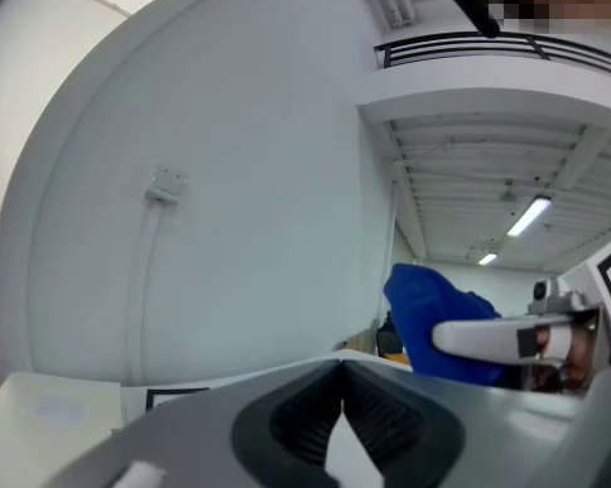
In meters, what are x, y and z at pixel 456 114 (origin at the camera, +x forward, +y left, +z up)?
(1.202, -1.256, 1.202)

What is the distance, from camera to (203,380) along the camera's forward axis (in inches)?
19.06

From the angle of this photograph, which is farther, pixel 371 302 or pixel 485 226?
pixel 485 226

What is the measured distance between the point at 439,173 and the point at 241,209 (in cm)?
245.5

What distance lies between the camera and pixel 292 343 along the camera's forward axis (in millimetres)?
813

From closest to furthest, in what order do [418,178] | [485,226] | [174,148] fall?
[174,148], [418,178], [485,226]

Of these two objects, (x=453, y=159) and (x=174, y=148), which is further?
(x=453, y=159)

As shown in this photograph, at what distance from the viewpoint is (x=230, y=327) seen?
0.584 meters

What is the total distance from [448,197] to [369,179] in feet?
5.960

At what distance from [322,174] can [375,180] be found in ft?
2.893

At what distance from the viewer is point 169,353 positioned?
42.9 centimetres

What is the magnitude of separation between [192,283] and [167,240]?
0.445 ft

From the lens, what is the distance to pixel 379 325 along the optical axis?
1.881 m

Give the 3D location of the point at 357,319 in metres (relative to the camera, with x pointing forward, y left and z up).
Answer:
(1.429, -0.420, -0.620)

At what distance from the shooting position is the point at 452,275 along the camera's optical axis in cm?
418.1

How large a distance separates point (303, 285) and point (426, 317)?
2.593 feet

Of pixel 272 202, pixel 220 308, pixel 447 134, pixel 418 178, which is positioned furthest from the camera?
pixel 418 178

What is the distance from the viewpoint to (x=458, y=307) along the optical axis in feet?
0.360

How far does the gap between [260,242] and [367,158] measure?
127.1 centimetres

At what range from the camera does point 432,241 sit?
4043 millimetres

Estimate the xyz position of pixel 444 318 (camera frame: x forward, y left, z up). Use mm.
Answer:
(111, -103, -54)

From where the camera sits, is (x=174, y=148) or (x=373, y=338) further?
(x=373, y=338)

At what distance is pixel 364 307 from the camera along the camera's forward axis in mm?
1538
